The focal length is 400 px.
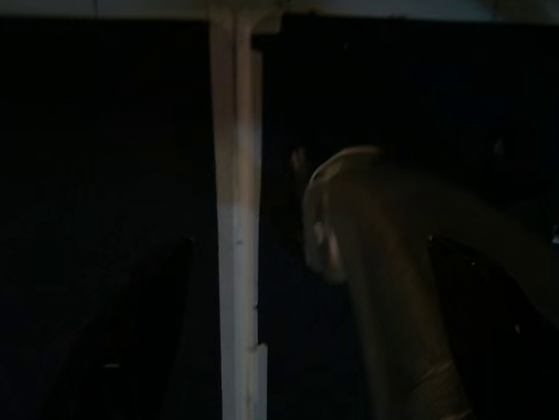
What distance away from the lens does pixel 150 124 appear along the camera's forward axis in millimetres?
489

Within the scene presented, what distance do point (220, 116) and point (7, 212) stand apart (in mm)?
298

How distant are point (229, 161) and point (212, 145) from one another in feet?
0.093

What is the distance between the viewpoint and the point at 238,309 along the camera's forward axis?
55.1cm

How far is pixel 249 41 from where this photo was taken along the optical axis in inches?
18.77

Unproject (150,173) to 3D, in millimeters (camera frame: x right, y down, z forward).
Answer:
(-163, -46, 503)

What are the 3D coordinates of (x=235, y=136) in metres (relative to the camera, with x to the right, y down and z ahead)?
(-0.056, -0.093, 0.502)

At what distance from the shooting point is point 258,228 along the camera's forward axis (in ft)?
1.737

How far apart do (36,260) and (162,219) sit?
177 mm

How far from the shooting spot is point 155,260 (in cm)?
9.1

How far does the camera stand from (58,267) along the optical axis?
0.529m

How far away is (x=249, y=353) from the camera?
1.864ft

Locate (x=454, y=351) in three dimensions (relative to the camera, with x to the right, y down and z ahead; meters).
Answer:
(0.040, 0.032, 0.090)

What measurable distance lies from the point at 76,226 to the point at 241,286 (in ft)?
0.746

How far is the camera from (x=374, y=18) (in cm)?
47.6

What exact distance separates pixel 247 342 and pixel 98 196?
281mm

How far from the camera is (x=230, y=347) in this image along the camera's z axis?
564mm

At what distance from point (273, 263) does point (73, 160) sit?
0.933 feet
